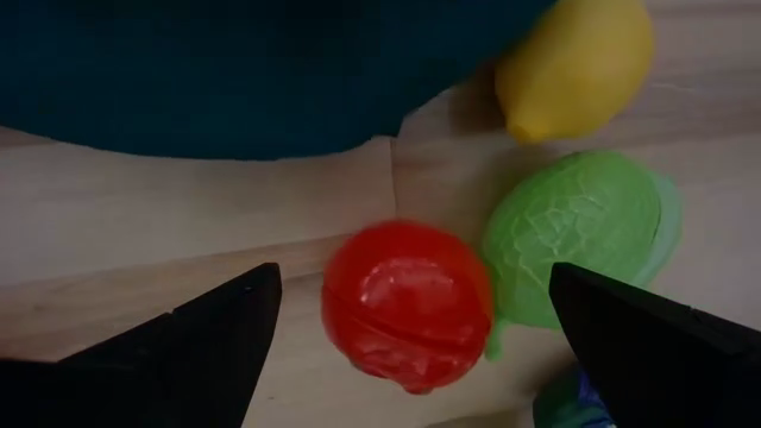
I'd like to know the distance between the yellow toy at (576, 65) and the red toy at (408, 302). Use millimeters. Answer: 80 mm
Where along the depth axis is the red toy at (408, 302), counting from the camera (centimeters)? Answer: 11 cm
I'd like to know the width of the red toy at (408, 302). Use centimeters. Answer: 5 cm
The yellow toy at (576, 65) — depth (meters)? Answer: 0.10 m
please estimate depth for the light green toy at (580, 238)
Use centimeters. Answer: 11 cm
